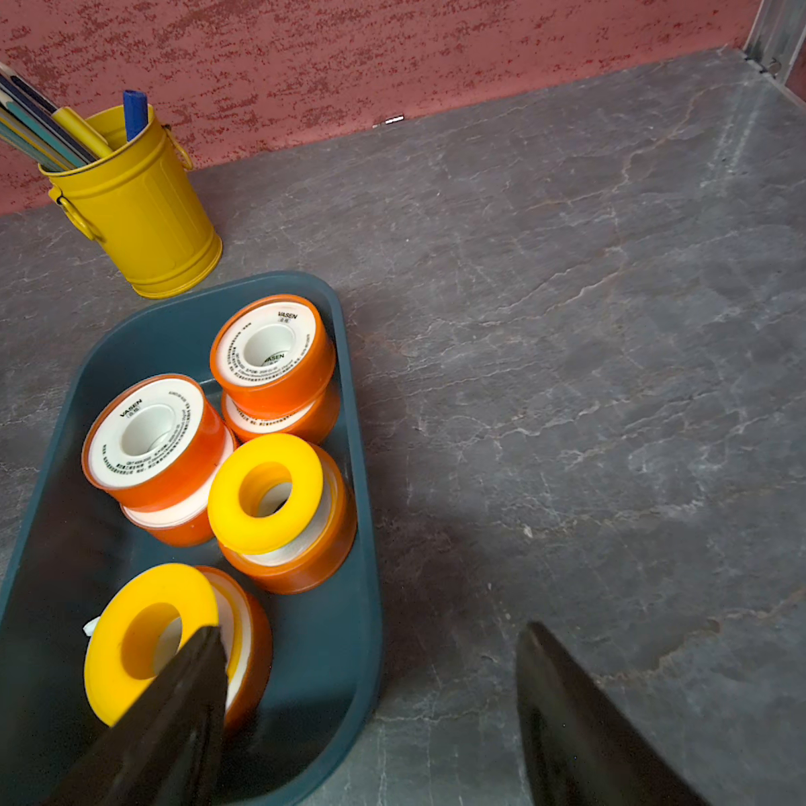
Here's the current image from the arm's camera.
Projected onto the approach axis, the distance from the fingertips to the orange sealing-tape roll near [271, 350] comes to 20.1cm.
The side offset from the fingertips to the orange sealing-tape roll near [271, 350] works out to 6.0cm left.
